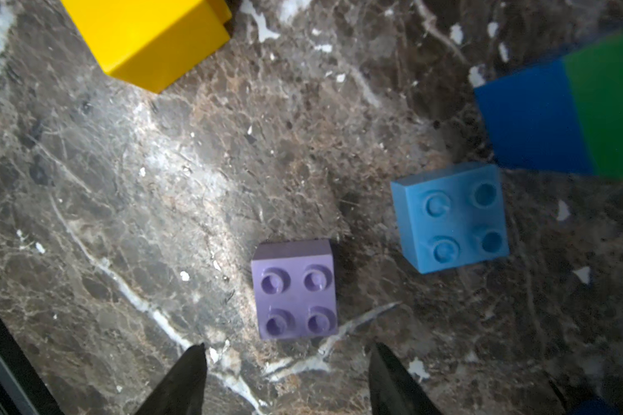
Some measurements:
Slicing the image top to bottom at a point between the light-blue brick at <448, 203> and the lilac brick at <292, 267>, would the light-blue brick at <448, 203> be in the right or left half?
right
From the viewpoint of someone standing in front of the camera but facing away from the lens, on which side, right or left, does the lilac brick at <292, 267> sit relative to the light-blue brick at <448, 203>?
left
